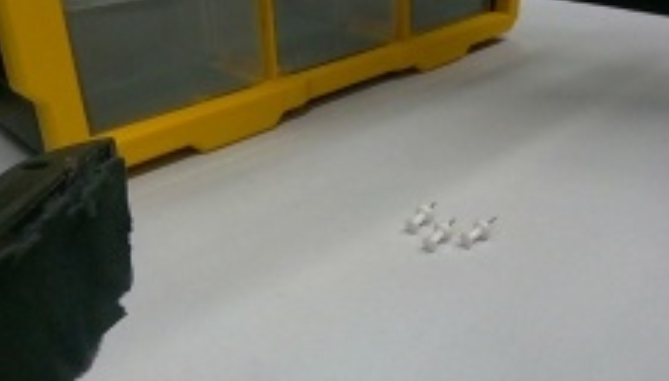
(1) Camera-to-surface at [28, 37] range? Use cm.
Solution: 29.0
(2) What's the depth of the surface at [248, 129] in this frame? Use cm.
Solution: 38.7
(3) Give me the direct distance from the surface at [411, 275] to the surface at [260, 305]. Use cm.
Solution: 6.1
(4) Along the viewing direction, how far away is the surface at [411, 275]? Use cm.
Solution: 26.4
